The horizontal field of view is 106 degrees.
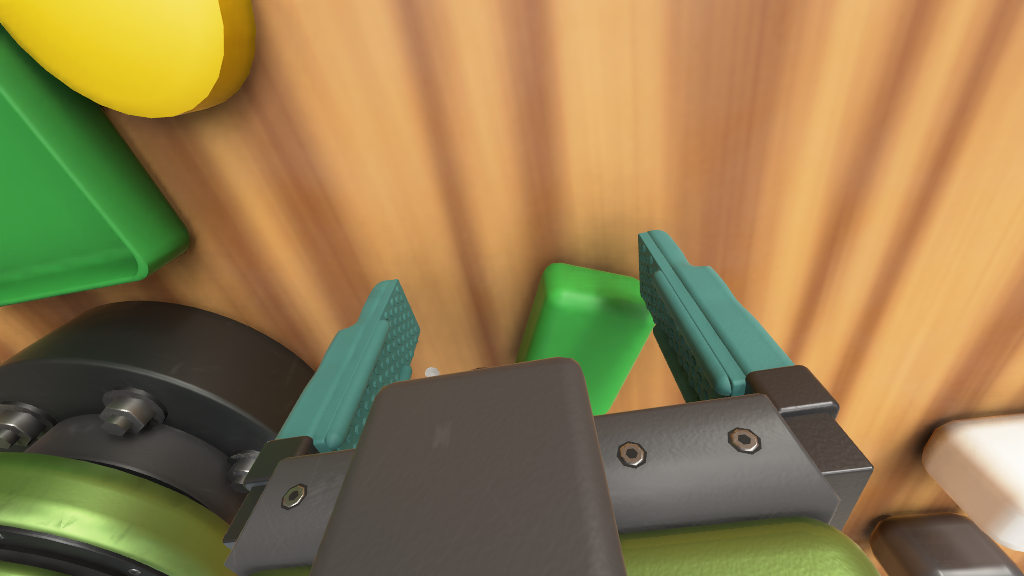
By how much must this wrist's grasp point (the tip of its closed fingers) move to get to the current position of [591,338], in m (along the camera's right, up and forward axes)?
(0.032, -0.023, 0.013)

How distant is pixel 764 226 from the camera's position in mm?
177

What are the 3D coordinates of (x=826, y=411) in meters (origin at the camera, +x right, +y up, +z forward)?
(0.060, -0.023, 0.073)

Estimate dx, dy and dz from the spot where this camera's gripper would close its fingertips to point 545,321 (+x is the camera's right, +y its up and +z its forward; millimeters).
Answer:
(11, -16, 11)

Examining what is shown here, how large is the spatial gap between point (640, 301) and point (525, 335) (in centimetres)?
6.0

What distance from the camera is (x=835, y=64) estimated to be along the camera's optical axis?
0.142m

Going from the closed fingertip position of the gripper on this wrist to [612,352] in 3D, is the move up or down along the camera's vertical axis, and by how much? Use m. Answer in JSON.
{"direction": "down", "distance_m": 0.030}

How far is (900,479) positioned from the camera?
0.285 metres

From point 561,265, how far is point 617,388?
0.067m

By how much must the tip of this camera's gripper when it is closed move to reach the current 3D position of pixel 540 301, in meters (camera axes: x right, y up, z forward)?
(0.009, -0.007, 0.016)

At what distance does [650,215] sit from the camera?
0.574 ft

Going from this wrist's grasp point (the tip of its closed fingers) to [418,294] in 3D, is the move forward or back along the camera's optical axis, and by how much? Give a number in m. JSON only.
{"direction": "forward", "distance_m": 0.042}

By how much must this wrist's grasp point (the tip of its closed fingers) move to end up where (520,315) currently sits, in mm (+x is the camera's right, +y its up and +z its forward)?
(1, -16, 49)

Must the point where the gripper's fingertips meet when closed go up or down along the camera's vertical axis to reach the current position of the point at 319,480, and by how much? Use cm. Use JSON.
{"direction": "down", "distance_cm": 3.7}

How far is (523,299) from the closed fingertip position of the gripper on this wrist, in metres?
0.044

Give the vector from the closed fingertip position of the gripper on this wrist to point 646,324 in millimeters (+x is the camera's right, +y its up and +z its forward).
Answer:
(55, -17, 9)

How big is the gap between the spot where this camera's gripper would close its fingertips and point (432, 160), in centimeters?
6.5

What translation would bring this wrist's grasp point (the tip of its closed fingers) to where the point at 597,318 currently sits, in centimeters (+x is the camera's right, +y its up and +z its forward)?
(3.3, -1.4, 0.6)

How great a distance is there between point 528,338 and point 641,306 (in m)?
0.055

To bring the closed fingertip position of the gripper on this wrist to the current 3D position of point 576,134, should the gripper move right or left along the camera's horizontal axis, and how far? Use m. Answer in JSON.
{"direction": "right", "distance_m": 0.023}
